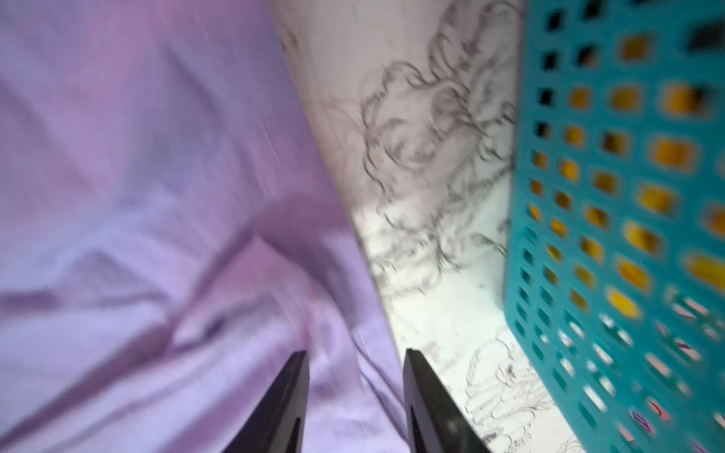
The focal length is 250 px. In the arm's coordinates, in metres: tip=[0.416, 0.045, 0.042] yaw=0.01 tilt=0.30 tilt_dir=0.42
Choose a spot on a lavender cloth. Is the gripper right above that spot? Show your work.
Lavender cloth: pixel (182, 265)
Going straight down, the gripper lands at: (341, 313)
Gap right in the picture ~ -0.060 m
Gap up in the picture ~ 0.033 m
Picture right, in the arm's axes = (cos(yaw), sin(yaw)) = (cos(0.01), sin(0.01)) = (1.000, 0.010)
Picture up, in the arm's axes = (-sin(yaw), cos(yaw)) = (-0.010, 1.000)
Move = gap right * picture right + gap up * picture up = -0.060 * (1.000, 0.010) + 0.033 * (-0.010, 1.000) = (-0.060, 0.032) m
New position = tip + move = (0.416, 0.045) + (-0.060, 0.032) = (0.356, 0.077) m
Length of the move = sqrt((-0.060)**2 + 0.032**2) = 0.068 m
Lined up (within 0.02 m)? 0.068 >= 0.02, so no
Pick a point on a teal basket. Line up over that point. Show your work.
Teal basket: pixel (615, 284)
Going straight down, the gripper lands at: (341, 313)
Gap right in the picture ~ 0.073 m
Gap up in the picture ~ 0.037 m
Picture right, in the arm's axes = (cos(yaw), sin(yaw)) = (cos(0.01), sin(0.01)) = (1.000, 0.010)
Picture up, in the arm's axes = (-sin(yaw), cos(yaw)) = (-0.010, 1.000)
Move = gap right * picture right + gap up * picture up = 0.073 * (1.000, 0.010) + 0.037 * (-0.010, 1.000) = (0.073, 0.038) m
New position = tip + move = (0.416, 0.045) + (0.073, 0.038) = (0.489, 0.083) m
Length of the move = sqrt(0.073**2 + 0.038**2) = 0.082 m
Lined up before the move (within 0.02 m)? 0.082 >= 0.02, so no
